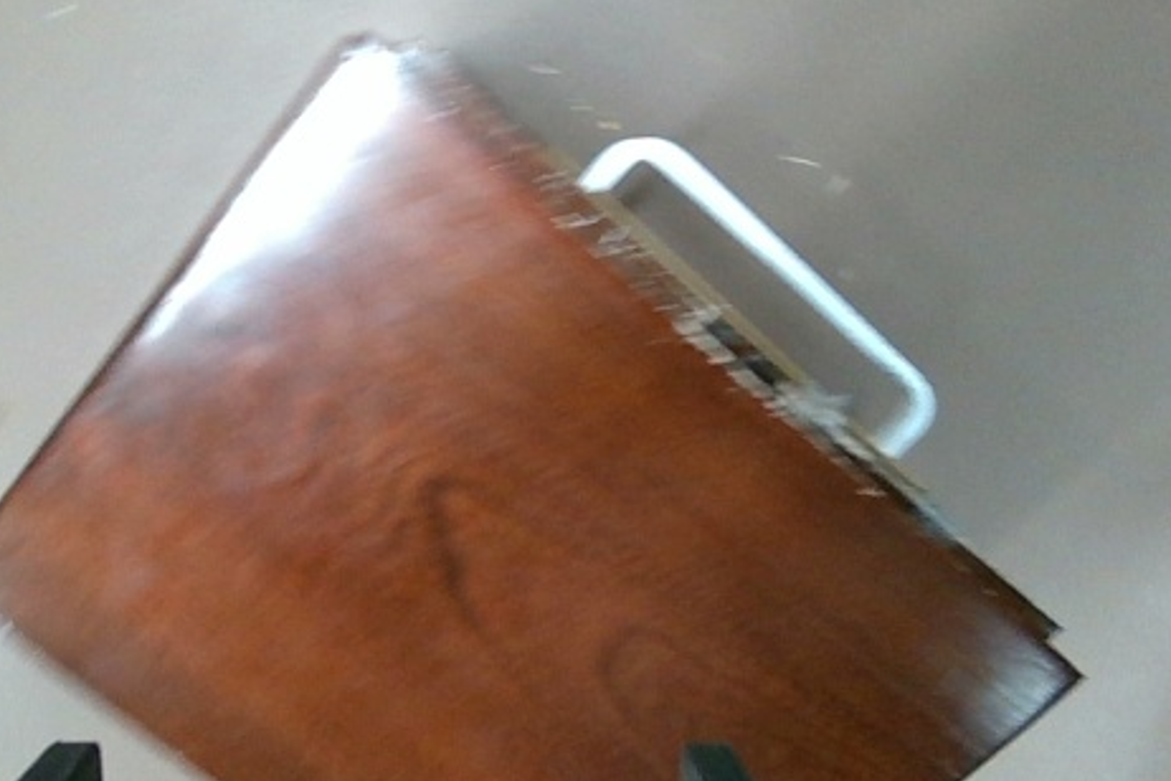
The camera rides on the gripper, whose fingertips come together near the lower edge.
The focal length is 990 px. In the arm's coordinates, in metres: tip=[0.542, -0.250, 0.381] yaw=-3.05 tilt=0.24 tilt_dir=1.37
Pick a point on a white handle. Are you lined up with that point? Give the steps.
White handle: pixel (908, 379)
Going straight down, the gripper lands at: (462, 411)
Offset right in the picture ~ 0.177 m
Offset up in the picture ~ -0.010 m, ignoring height (the point only appears above the landing spot because of the viewpoint)
Picture right, in the arm's axes = (cos(yaw), sin(yaw)) = (cos(-3.05), sin(-3.05)) = (-0.996, -0.091)
Picture up, in the arm's axes = (-sin(yaw), cos(yaw)) = (0.091, -0.996)
Move = offset right * picture right + offset up * picture up = 0.177 * (-0.996, -0.091) + (-0.010) * (0.091, -0.996) = (-0.177, -0.006) m
Goal = tip + move = (0.542, -0.250) + (-0.177, -0.006) = (0.365, -0.256) m
Length of the move = sqrt((-0.177)**2 + (-0.006)**2) = 0.177 m
Lined up (within 0.02 m)? 0.177 >= 0.02, so no
